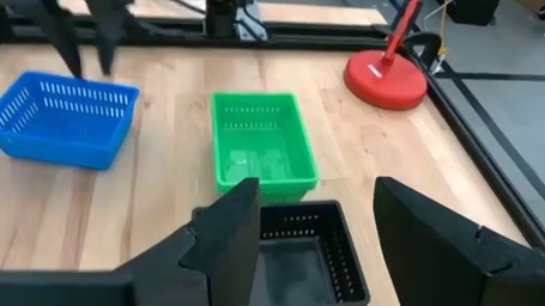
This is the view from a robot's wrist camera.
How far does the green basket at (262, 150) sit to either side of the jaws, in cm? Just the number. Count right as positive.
-3.5
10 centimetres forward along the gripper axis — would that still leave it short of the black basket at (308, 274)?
yes
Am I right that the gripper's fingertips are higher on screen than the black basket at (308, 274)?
yes
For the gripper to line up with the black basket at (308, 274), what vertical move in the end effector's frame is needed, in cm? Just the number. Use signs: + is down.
23.5
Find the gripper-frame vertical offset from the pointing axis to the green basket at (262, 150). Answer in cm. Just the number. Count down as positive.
16.2
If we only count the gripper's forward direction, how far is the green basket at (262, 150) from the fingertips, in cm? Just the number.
38.9
